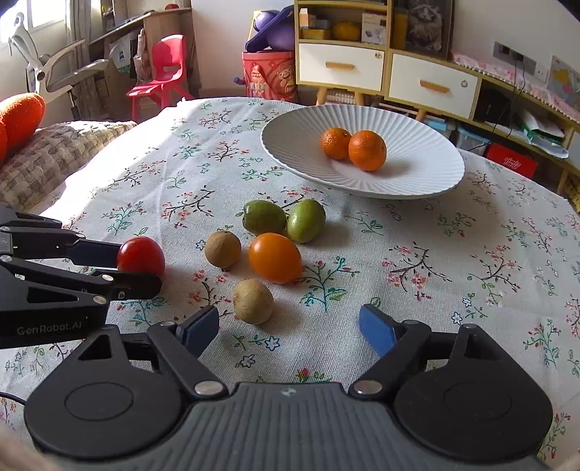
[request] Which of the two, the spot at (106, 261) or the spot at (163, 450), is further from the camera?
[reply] the spot at (106, 261)
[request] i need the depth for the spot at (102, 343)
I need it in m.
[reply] approximately 0.071m
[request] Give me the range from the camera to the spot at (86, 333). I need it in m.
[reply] approximately 0.092m
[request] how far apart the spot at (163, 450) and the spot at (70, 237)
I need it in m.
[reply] approximately 0.164m
